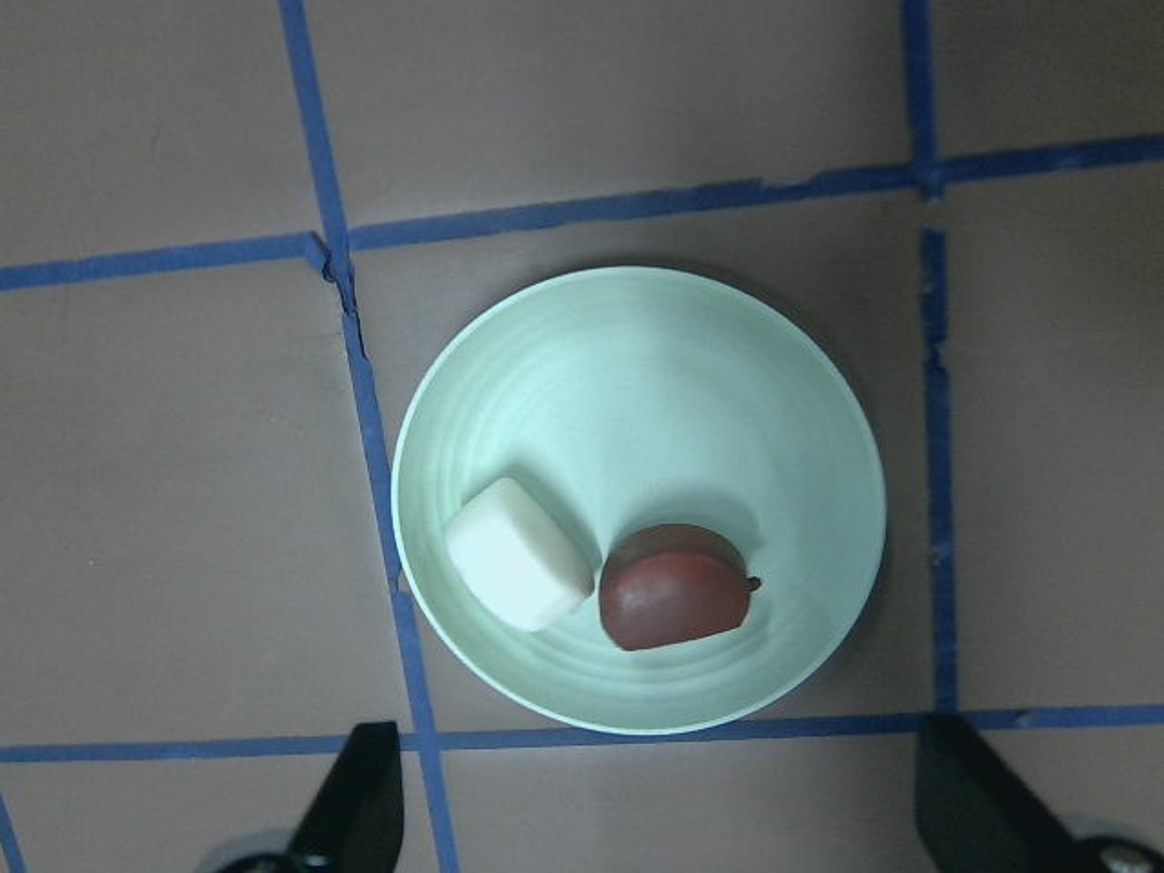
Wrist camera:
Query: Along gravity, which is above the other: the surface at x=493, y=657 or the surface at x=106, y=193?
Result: It's the surface at x=493, y=657.
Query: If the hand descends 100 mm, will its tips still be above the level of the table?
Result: yes
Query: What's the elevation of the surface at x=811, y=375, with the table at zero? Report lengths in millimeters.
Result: Its height is 18 mm.
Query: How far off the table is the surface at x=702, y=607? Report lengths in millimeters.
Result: It's 42 mm up.
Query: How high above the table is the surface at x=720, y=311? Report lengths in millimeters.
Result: Its height is 16 mm.
